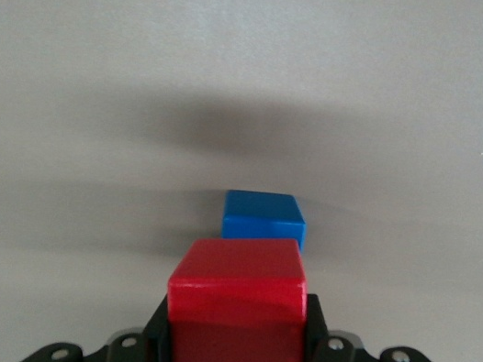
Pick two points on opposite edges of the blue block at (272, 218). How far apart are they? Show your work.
Actual span: about 4.9 cm
Edges: (224, 211), (304, 223)
Span in pixels = sqrt((304 - 224)^2 + (223 - 211)^2) = 81 px
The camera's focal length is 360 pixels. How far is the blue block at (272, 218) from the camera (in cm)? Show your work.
Depth = focal length * actual span / span in pixels = 360 * 4.9 / 81 = 21.8 cm
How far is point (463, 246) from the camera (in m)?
0.275
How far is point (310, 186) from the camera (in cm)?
25.3
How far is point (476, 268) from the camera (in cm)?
28.2
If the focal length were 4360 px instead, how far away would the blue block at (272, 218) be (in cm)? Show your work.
Depth = focal length * actual span / span in pixels = 4360 * 4.9 / 81 = 263.8 cm
